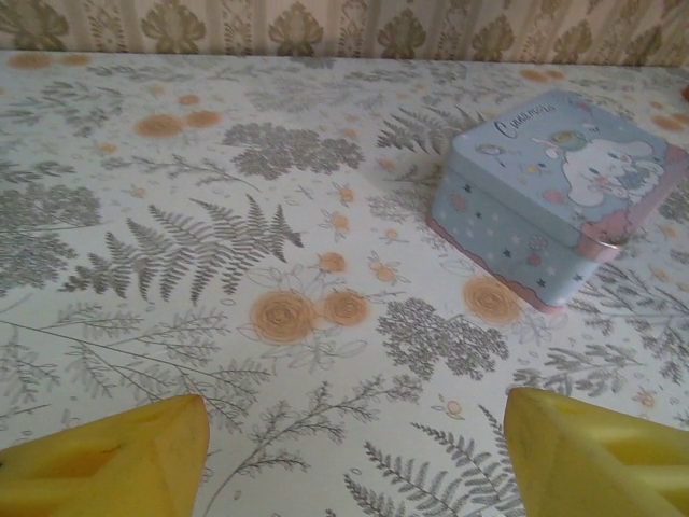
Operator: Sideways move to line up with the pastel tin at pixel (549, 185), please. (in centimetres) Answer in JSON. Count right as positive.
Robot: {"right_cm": 13.0}
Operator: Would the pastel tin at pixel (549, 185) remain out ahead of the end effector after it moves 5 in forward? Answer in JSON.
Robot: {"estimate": true}
